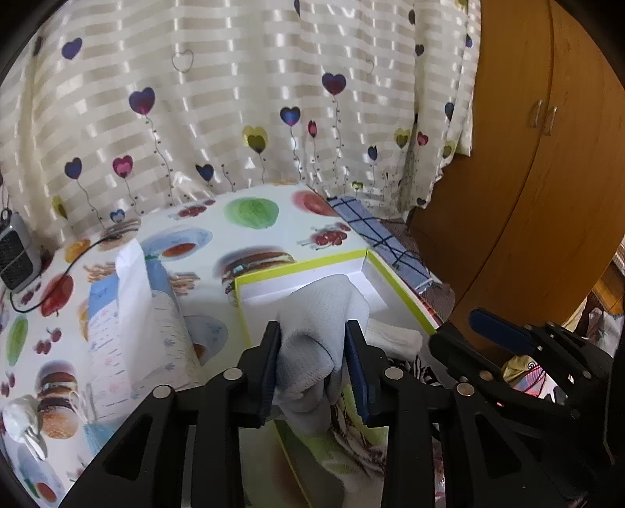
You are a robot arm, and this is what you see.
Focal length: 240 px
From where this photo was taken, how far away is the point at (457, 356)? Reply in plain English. From the lens, the point at (457, 356) is about 11.2 centimetres away.
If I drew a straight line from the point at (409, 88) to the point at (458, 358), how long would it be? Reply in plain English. From the point at (409, 88) to the point at (458, 358) it is 76.8 centimetres.
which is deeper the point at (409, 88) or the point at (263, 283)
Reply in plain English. Seen from the camera, of the point at (409, 88) and the point at (263, 283) the further one is the point at (409, 88).
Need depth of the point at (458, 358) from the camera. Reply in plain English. From the lens, the point at (458, 358) is about 11.0 centimetres away.
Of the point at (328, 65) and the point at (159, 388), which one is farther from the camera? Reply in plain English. For the point at (159, 388) versus the point at (328, 65), the deeper object is the point at (328, 65).
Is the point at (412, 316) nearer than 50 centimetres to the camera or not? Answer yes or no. Yes.
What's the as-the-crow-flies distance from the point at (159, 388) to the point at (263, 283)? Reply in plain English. The point at (263, 283) lies at a distance from the point at (159, 388) of about 18.0 centimetres.
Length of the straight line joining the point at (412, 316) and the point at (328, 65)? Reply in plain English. Between the point at (412, 316) and the point at (328, 65), the distance is 59.0 centimetres.
